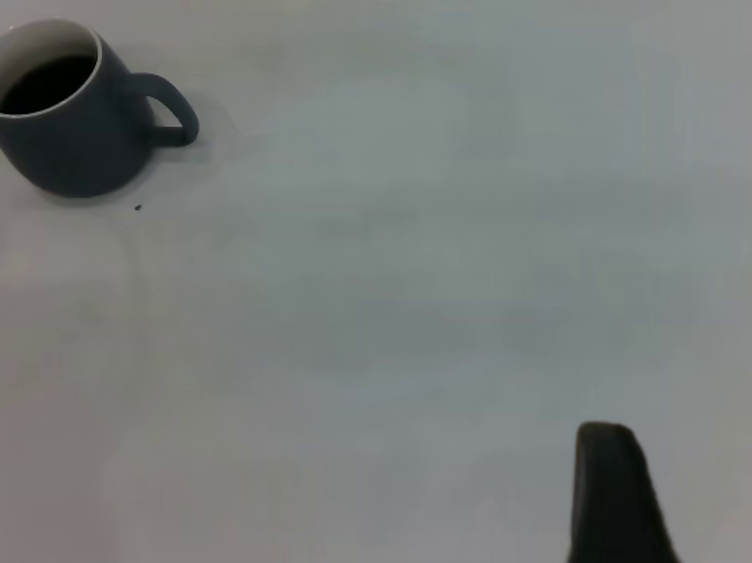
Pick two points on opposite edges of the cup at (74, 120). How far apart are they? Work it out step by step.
Actual span ≈ 9.3 cm
Edge pixels: (32, 183), (118, 57)
Apparent span = sqrt((118 - 32)^2 + (183 - 57)^2) = 153 px
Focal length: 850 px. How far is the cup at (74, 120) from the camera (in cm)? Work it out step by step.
Depth = focal length * actual span / apparent span = 850 * 9.3 / 153 = 51.7 cm
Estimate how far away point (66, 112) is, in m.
0.48
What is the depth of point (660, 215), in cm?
52.8
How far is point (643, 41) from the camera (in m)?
0.59
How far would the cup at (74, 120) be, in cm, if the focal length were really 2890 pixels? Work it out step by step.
Depth = focal length * actual span / apparent span = 2890 * 9.3 / 153 = 175.7 cm
